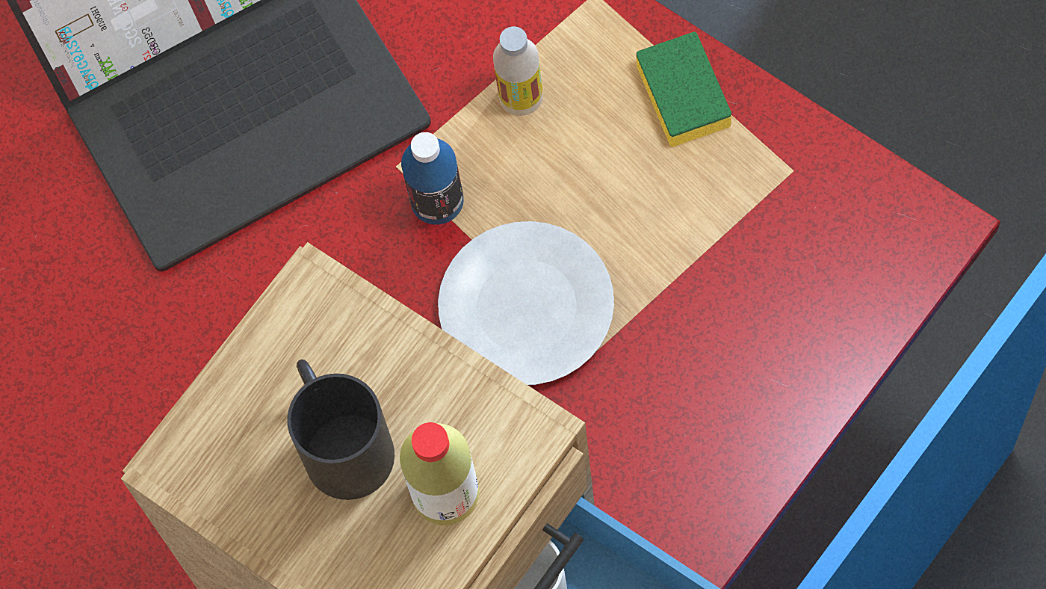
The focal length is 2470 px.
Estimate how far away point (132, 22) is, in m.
2.81
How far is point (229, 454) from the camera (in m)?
2.17
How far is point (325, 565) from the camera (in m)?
2.13
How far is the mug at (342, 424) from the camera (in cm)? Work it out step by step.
Actual size ≈ 8.2 cm
Opposite edges: (293, 441), (382, 411)
Size in the image = √((382 - 293)² + (441 - 411)²) = 94 px
Depth = focal length · actual size / size in the image = 2470 · 8.2 / 94 = 215.5 cm
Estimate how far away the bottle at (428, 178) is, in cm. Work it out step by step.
Actual size ≈ 5.9 cm
Opposite edges: (406, 184), (458, 172)
Size in the image = √((458 - 406)² + (184 - 172)²) = 53 px
Depth = focal length · actual size / size in the image = 2470 · 5.9 / 53 = 275.0 cm
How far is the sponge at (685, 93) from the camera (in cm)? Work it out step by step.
Actual size ≈ 11.9 cm
Opposite edges: (664, 42), (703, 135)
Size in the image = √((703 - 664)² + (135 - 42)²) = 101 px
Depth = focal length · actual size / size in the image = 2470 · 11.9 / 101 = 291.0 cm
